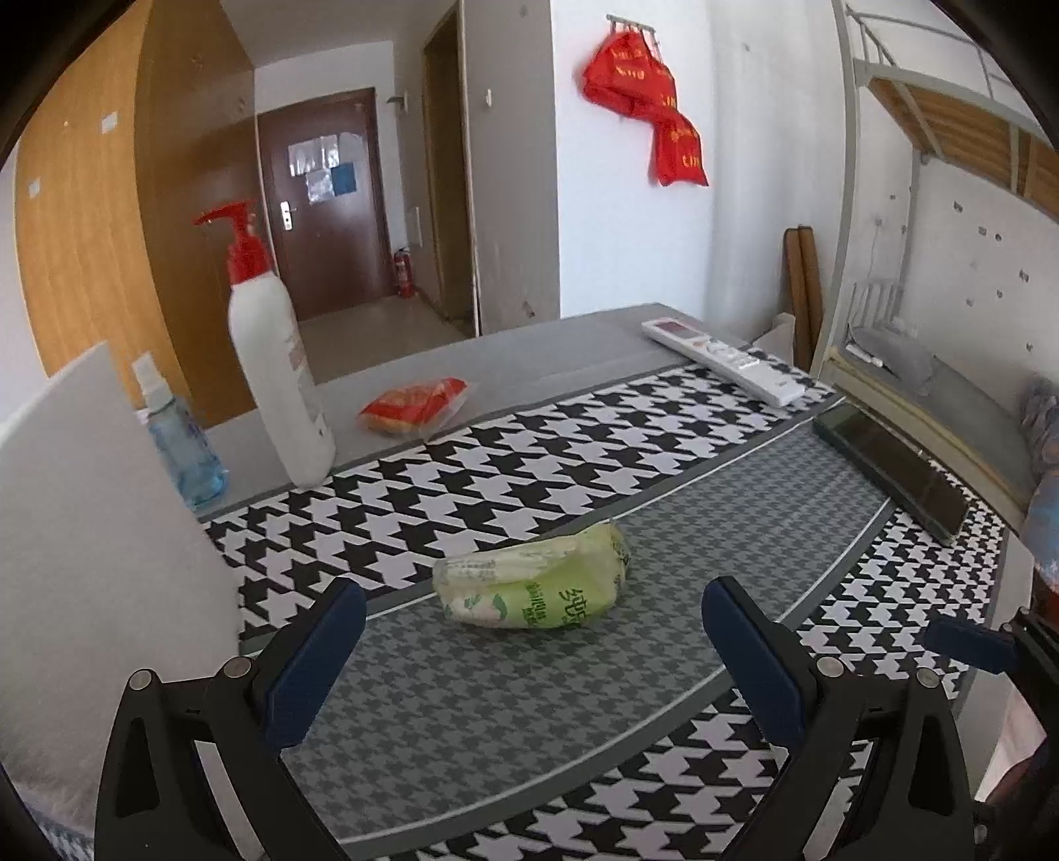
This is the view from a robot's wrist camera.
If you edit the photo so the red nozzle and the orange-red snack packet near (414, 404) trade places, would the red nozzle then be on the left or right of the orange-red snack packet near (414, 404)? Right
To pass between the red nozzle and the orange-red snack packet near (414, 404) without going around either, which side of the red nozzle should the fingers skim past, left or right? Right
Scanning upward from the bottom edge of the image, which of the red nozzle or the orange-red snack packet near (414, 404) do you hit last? The red nozzle
